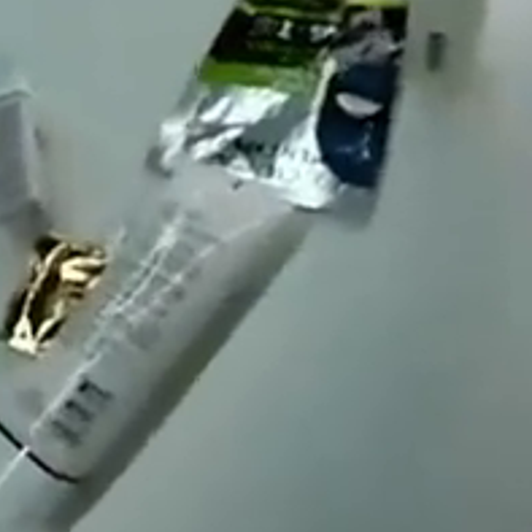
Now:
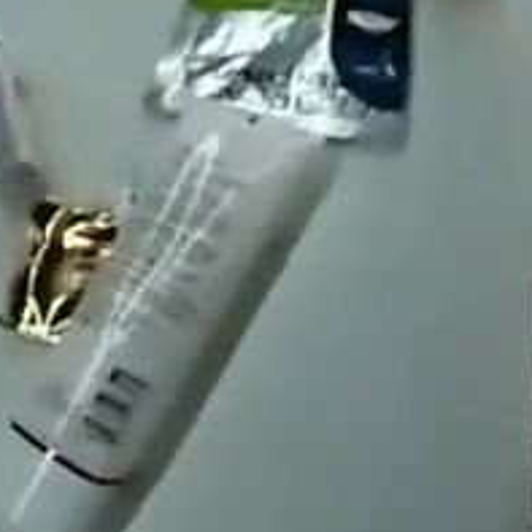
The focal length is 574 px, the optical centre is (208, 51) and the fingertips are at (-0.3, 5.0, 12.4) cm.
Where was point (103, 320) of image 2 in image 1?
[82, 341]
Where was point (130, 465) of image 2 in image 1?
[89, 466]
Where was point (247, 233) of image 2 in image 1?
[215, 282]
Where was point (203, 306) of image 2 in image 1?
[169, 338]
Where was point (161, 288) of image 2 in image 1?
[135, 319]
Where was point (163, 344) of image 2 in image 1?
[129, 366]
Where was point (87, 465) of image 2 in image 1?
[52, 462]
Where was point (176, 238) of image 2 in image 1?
[155, 280]
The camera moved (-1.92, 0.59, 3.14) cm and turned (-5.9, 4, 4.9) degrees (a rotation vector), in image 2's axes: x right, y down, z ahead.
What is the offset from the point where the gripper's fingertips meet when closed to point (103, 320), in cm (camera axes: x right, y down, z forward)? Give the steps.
In image 1: (82, 341)
Lens distortion: too large to triangulate
Depth by eye ≈ 18.1 cm
Right of the camera ≈ -3.6 cm
Down from the camera ≈ 9.3 cm
From the fingertips = (right, down, depth) − fingertips = (-3.6, 9.3, 18.1) − (-0.3, 5.0, 12.4) = (-3.3, 4.3, 5.7) cm
Between the fingers? no
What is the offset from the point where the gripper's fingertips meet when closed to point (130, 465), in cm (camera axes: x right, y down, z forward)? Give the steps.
In image 1: (89, 466)
Lens distortion: too large to triangulate
Depth by eye ≈ 15.5 cm
Right of the camera ≈ -2.6 cm
Down from the camera ≈ 14.0 cm
From the fingertips = (right, down, depth) − fingertips = (-2.6, 14.0, 15.5) − (-0.3, 5.0, 12.4) = (-2.3, 9.0, 3.1) cm
Between the fingers? no
